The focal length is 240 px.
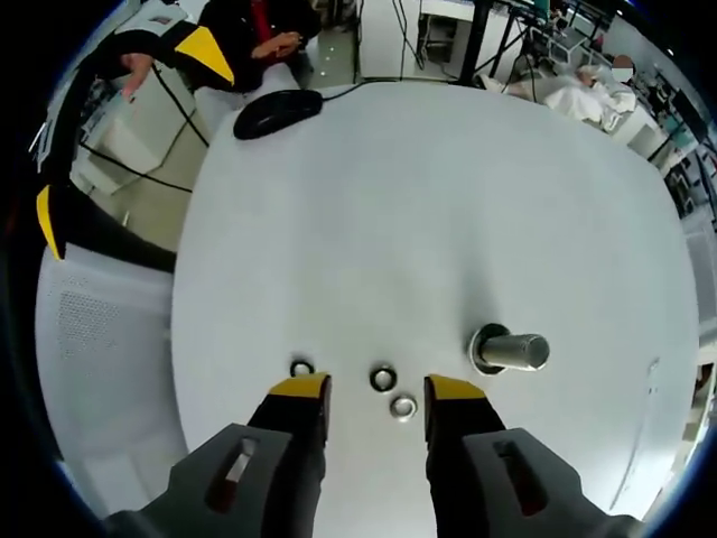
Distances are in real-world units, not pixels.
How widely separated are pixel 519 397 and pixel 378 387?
0.11 metres

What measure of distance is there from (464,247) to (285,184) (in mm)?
162

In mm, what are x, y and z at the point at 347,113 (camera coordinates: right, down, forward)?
(-21, -176, 219)

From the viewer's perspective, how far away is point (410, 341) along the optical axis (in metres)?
0.16

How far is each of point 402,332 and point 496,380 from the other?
0.08m

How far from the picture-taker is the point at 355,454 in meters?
0.14

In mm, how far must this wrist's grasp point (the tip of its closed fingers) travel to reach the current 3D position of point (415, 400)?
43

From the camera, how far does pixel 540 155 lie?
0.657 feet

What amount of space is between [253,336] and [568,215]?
1.041 ft

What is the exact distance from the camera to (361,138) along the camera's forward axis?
207mm

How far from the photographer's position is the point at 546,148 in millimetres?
204

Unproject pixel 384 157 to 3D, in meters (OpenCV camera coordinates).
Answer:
(0.016, -0.106, 0.199)

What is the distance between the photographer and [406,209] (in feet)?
0.60

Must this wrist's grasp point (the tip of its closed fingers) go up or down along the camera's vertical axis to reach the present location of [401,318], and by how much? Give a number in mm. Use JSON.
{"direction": "up", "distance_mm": 31}

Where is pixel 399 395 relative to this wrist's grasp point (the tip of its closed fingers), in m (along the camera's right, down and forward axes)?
(0.018, 0.020, 0.021)

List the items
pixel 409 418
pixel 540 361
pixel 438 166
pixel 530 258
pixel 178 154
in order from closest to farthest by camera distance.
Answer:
pixel 540 361 < pixel 409 418 < pixel 530 258 < pixel 438 166 < pixel 178 154

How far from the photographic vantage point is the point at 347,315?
16.3 cm

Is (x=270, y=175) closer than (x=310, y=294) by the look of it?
No

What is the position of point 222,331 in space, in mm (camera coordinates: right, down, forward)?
(-116, 46, 163)

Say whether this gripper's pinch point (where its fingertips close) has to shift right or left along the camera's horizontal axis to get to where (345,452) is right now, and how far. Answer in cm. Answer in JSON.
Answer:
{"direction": "left", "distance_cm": 1.9}

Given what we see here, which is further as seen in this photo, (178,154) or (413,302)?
(178,154)

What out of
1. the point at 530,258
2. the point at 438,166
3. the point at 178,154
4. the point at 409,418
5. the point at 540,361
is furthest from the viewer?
the point at 178,154

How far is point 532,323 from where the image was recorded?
0.15m

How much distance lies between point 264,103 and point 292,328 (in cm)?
23.8

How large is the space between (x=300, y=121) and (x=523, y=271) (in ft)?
0.88

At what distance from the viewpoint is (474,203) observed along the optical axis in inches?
7.21

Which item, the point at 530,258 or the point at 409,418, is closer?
the point at 409,418
